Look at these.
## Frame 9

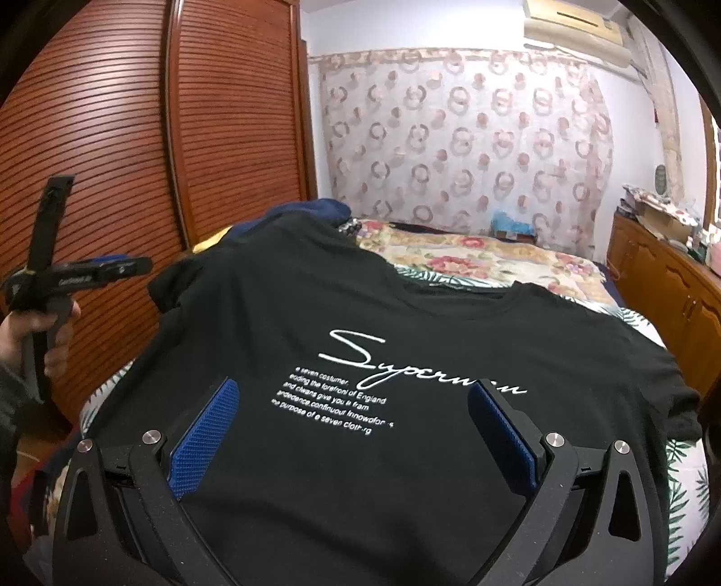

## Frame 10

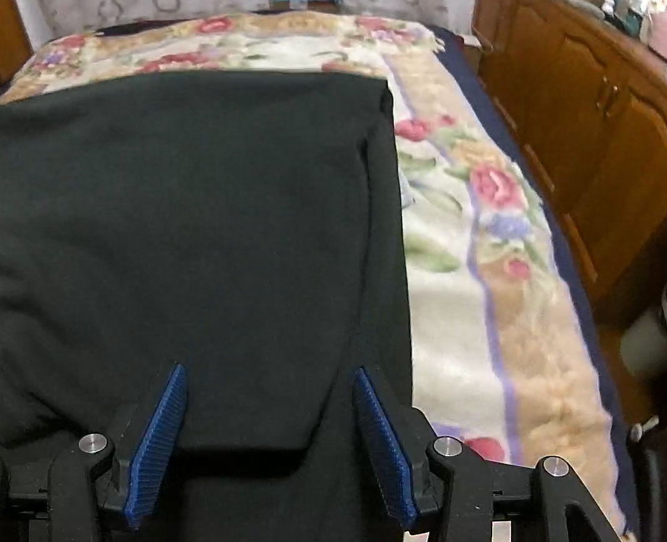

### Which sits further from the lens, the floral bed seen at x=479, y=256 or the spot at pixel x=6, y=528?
floral bed seen at x=479, y=256

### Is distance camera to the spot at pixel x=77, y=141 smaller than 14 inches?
yes

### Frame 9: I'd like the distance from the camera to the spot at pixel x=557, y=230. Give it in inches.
62.3

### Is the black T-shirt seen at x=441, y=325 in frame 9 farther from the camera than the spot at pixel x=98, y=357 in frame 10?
yes

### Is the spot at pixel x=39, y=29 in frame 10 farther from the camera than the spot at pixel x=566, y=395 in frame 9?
yes

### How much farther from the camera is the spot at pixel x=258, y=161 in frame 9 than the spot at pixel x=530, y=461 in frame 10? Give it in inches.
24.9

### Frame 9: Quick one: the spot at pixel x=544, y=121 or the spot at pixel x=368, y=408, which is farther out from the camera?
spot at pixel x=544, y=121

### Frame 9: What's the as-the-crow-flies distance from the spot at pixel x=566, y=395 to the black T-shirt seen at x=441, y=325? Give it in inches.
6.4

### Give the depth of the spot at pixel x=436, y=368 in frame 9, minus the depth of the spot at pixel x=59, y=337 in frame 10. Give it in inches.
4.9

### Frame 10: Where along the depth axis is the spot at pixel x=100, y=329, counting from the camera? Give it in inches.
5.1

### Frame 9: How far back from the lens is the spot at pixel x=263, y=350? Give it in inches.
10.4

